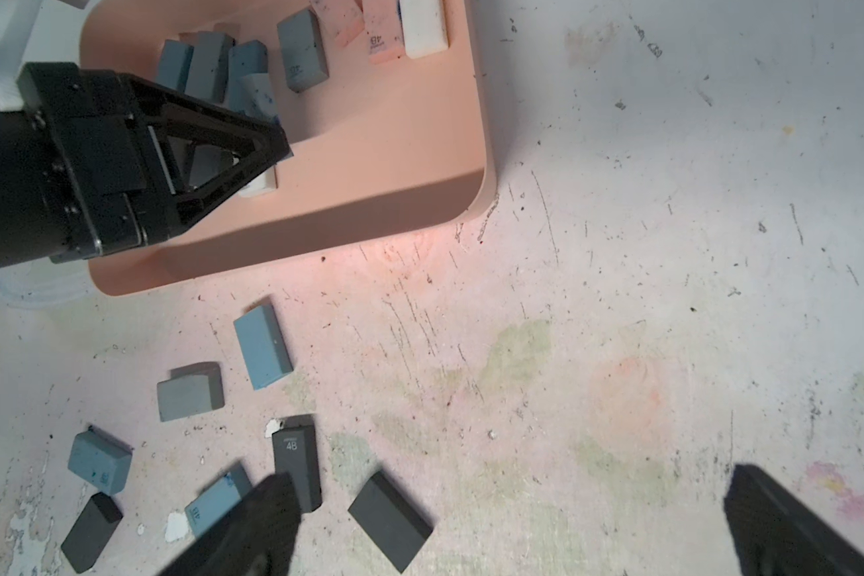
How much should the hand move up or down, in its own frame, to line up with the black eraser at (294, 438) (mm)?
down: 138 mm
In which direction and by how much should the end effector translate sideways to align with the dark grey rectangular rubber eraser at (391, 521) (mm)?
left: 62 mm
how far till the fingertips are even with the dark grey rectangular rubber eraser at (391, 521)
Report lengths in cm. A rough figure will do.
9 cm
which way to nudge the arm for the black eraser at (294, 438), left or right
left
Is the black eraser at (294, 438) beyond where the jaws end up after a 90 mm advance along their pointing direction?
yes
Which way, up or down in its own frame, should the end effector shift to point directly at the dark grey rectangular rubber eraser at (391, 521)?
down
